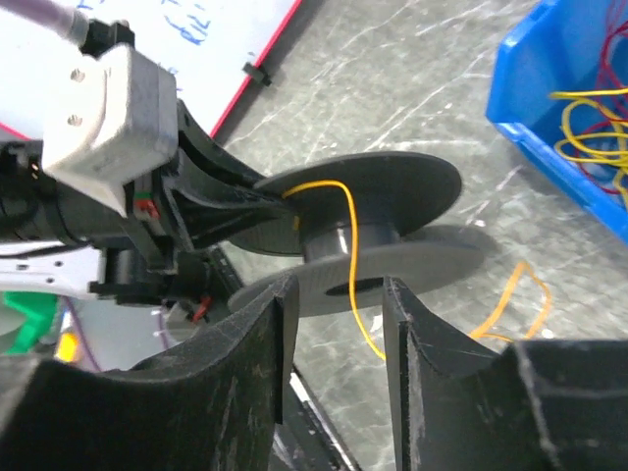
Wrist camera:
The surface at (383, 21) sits 0.496 m from the camera.
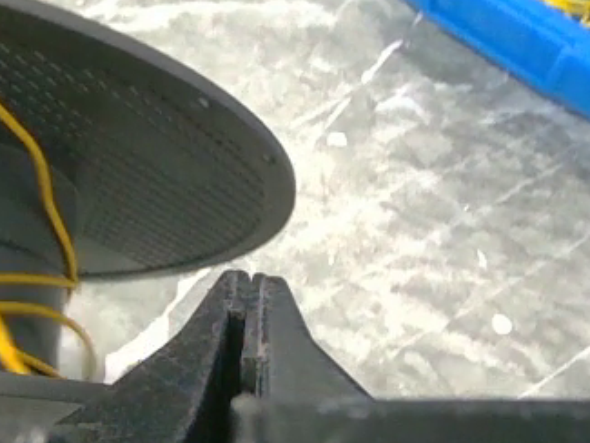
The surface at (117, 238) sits 0.238 m from the camera.
